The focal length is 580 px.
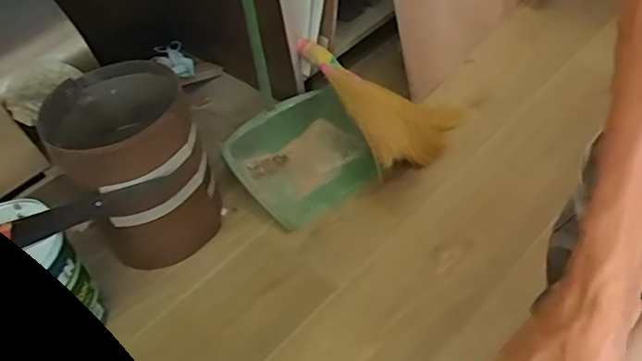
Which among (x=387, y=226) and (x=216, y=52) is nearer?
(x=387, y=226)

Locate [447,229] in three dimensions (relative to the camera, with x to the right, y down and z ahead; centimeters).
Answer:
(23.2, 8.9, 105.9)

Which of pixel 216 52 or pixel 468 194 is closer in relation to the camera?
pixel 468 194

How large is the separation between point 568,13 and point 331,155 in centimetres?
77.9

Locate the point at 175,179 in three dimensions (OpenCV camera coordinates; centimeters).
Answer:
(-24.3, -0.2, 96.1)

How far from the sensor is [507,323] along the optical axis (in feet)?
2.91

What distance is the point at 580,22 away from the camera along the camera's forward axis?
144.4cm

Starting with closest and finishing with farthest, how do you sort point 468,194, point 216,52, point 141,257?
point 141,257 → point 468,194 → point 216,52

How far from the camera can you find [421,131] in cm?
120.0

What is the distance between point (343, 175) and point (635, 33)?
886mm

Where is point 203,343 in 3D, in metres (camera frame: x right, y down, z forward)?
(-0.188, 0.262, 0.923)

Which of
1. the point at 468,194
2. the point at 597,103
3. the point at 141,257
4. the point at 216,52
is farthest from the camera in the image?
the point at 216,52

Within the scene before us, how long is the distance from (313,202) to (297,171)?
87 mm

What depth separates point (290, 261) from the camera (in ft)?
3.42

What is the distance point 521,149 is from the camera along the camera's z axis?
46.37 inches

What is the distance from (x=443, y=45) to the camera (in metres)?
1.34

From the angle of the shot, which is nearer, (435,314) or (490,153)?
(435,314)

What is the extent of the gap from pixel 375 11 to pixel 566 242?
0.96 metres

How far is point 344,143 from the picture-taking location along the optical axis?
121.2 cm

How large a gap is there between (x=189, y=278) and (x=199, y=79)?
545 mm

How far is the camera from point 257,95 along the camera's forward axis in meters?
1.43

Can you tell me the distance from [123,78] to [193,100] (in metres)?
0.33

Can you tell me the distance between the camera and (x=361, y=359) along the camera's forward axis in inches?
35.23
